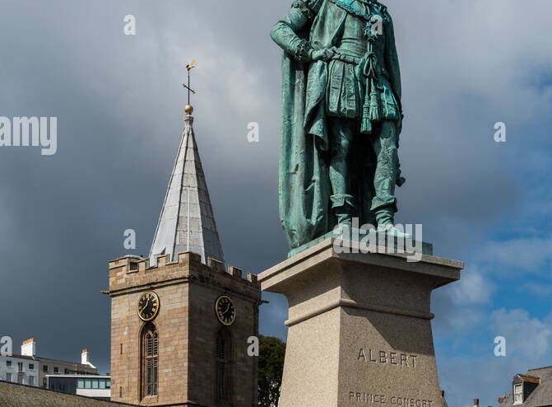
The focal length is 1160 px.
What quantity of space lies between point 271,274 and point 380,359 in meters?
1.60

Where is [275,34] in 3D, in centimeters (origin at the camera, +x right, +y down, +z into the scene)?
(0, -163, 1134)

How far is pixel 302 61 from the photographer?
11.3m

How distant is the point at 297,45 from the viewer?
11.1 m

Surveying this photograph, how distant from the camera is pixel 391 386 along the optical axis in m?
9.94

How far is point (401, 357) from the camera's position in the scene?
10.1m

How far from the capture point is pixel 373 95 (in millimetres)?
10978

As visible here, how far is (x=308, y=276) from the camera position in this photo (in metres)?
10.5

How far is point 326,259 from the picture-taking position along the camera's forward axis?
1004 cm

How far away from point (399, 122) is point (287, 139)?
44.3 inches

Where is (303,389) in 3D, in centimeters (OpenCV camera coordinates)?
(25, 166, 1028)

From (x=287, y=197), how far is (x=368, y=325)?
6.13 ft

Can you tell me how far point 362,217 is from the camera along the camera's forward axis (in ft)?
36.9

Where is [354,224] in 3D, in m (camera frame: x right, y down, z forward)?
(0.73, 0.19, 10.83)

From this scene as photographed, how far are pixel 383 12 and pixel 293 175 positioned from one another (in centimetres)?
183

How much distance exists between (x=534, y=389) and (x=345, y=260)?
54.8 metres

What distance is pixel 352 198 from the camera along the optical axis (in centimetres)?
1112

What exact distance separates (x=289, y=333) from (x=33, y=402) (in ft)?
216
